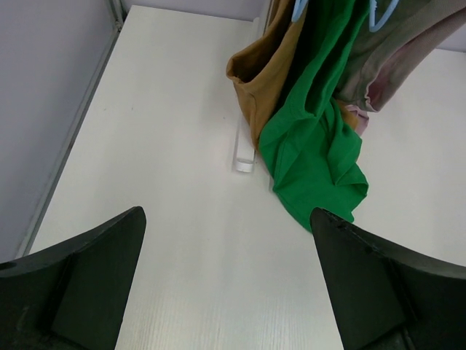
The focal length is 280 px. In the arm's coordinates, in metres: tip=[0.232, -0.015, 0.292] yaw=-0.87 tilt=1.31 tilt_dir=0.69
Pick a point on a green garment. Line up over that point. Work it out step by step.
Green garment: at (309, 149)
Where the gripper would land: (217, 277)
Gap right in the image: about 0.139 m
Gap up in the image: about 0.189 m
Image right, in the arm's axes = (cos(yaw), sin(yaw)) = (cos(-0.87), sin(-0.87)) = (0.645, -0.764)
Image up, in the arm's axes = (-sin(yaw), cos(yaw)) = (0.764, 0.645)
Move = gap right * image right + gap up * image up = 0.139 * (0.645, -0.764) + 0.189 * (0.764, 0.645) = (0.234, 0.016) m
Goal = tip + move = (0.232, -0.015) + (0.234, 0.016) = (0.466, 0.001) m
Distance to move = sqrt(0.234^2 + 0.016^2) = 0.235 m
Lined up already (within 0.02 m)? 0.235 >= 0.02, so no
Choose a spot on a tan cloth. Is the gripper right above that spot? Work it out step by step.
Tan cloth: at (258, 69)
Where the gripper would land: (217, 277)
Gap right in the image: about 0.038 m
Gap up in the image: about 0.228 m
Image right, in the arm's axes = (cos(yaw), sin(yaw)) = (cos(-0.87), sin(-0.87)) = (0.645, -0.764)
Image up, in the arm's axes = (-sin(yaw), cos(yaw)) = (0.764, 0.645)
Move = gap right * image right + gap up * image up = 0.038 * (0.645, -0.764) + 0.228 * (0.764, 0.645) = (0.199, 0.118) m
Goal = tip + move = (0.232, -0.015) + (0.199, 0.118) = (0.431, 0.103) m
Distance to move = sqrt(0.199^2 + 0.118^2) = 0.231 m
Lined up (within 0.02 m)? 0.231 >= 0.02, so no
